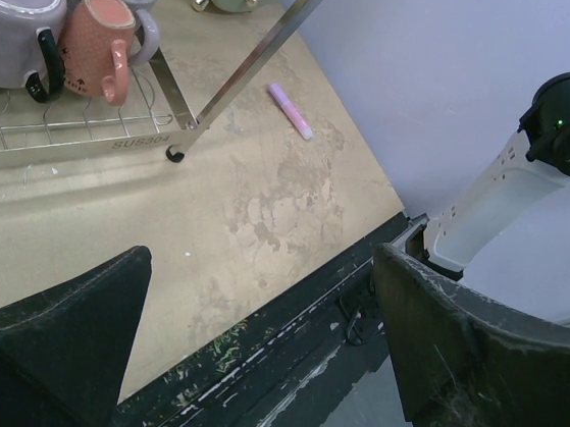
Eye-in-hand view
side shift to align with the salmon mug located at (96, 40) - 0.164 metres to the left
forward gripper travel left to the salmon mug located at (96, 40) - 0.266 metres
